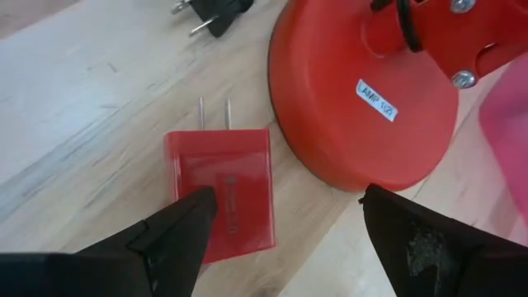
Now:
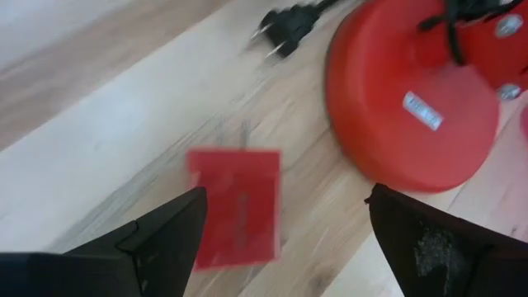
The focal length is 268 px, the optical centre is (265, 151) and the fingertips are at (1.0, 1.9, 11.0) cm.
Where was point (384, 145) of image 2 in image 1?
[334, 139]
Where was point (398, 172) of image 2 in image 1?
[353, 170]
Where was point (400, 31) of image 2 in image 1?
[351, 11]
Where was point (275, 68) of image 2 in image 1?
[209, 47]
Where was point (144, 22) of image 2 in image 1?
out of view
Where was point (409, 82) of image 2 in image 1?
[361, 70]
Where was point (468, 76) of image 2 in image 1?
[423, 63]
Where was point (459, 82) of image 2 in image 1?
[414, 70]
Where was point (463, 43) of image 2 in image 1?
[417, 23]
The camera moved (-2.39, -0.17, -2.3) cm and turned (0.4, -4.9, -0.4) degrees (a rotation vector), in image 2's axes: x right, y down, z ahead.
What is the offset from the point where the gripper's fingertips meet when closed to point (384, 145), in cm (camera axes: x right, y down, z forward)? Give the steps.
In image 1: (334, 139)
Lens distortion: small
With the camera's turn undone = (334, 139) rotated by (-0.4, 4.9, 0.4) degrees = (359, 141)
Parallax in x = 359 - 384 = -25 px
Pixels from centre = 359 - 265 = 94 px
Depth = (focal length × move right - pixels from centre × move ahead) / parallax = (268 × (-2.39) - 94 × (-2.3)) / (-25) = (-640.52 - (-216.2)) / (-25) = -424.32 / (-25) = 17.0 cm
Right of the camera = (x - centre x) × depth / focal length = (384 - 265) × 17.0 / 268 = 7.5 cm
Down from the camera = (y - centre y) × depth / focal length = (145 - 151) × 17.0 / 268 = -0.4 cm
Offset = (right, down, depth) - fingertips = (7.5, -0.4, 17.0) - (1.0, 1.9, 11.0) = (6.5, -2.3, 6.0) cm
Is that point where the fingertips would close? no
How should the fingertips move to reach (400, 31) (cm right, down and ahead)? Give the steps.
In image 1: (351, 11)
Lens distortion: small
With the camera's turn undone = (351, 11) rotated by (-0.4, 4.9, 0.4) degrees = (378, 10)
Parallax in x = 378 - 400 = -22 px
Pixels from centre = 378 - 265 = 113 px
Depth = (focal length × move right - pixels from centre × move ahead) / parallax = (268 × (-2.39) - 113 × (-2.3)) / (-22) = (-640.52 - (-259.9)) / (-22) = -380.62 / (-22) = 17.3 cm
Right of the camera = (x - centre x) × depth / focal length = (400 - 265) × 17.3 / 268 = 8.7 cm
Down from the camera = (y - centre y) × depth / focal length = (31 - 151) × 17.3 / 268 = -7.7 cm
Offset = (right, down, depth) - fingertips = (8.7, -7.7, 17.3) - (1.0, 1.9, 11.0) = (7.7, -9.6, 6.3) cm
Is that point where the fingertips would close? no
